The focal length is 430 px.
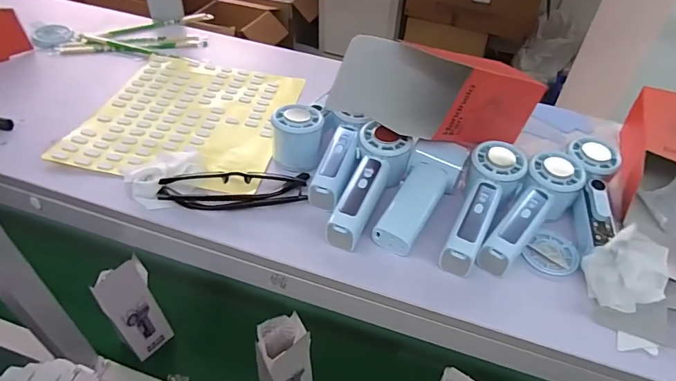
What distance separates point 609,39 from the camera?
145.1 cm

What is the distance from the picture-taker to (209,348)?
79.2 cm

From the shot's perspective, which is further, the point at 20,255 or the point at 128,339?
the point at 128,339

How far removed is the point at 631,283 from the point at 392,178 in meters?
0.248

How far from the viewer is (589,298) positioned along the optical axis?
397mm

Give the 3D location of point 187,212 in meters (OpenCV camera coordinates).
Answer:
(-0.153, 0.022, 0.454)

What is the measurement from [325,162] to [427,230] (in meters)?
0.129

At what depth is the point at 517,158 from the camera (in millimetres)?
451

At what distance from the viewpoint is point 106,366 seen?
0.800 metres

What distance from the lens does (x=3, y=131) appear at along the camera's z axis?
52.9 centimetres

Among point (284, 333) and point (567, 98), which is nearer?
point (284, 333)

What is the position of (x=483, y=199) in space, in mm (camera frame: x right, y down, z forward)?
(145, 9, 423)

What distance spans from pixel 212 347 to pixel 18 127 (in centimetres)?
46.4

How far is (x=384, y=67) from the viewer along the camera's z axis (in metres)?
0.424

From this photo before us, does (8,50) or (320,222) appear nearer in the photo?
(320,222)

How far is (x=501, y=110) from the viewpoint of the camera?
487 millimetres

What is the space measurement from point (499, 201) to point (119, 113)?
0.471 m

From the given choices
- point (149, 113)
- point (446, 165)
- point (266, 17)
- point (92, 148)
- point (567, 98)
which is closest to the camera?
point (446, 165)

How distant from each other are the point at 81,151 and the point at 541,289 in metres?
0.515

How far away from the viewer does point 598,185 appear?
0.445 metres

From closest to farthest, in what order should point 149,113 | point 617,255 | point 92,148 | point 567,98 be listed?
point 617,255 < point 92,148 < point 149,113 < point 567,98

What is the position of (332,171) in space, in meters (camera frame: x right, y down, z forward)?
(-0.005, -0.020, 0.458)

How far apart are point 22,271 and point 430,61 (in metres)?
0.626
